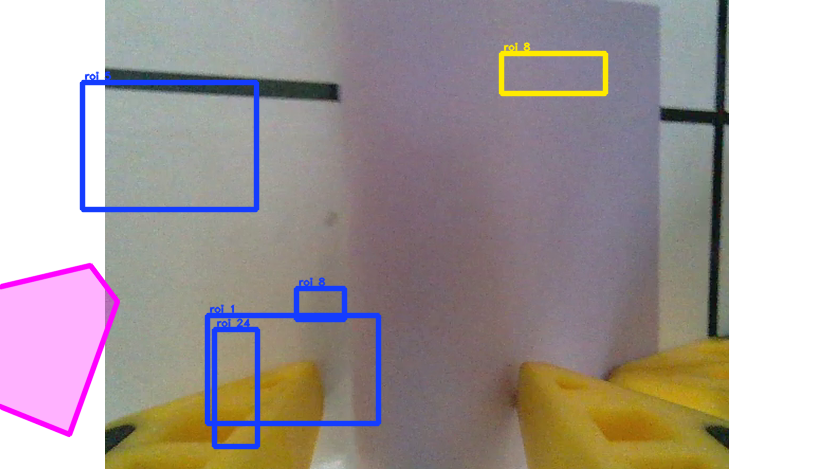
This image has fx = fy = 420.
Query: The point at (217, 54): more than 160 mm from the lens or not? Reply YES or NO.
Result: NO
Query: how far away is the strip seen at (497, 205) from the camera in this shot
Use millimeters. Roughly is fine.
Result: About 104 mm
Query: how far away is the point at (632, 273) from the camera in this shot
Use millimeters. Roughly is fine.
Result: About 116 mm
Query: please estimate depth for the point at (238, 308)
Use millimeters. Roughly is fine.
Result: About 89 mm
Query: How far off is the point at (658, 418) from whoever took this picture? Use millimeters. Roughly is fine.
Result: About 68 mm
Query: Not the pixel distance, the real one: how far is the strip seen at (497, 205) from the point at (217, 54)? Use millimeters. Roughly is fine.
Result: About 71 mm
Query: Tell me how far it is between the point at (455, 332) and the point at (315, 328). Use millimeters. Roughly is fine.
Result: About 34 mm
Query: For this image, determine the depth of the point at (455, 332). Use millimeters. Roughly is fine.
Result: About 103 mm
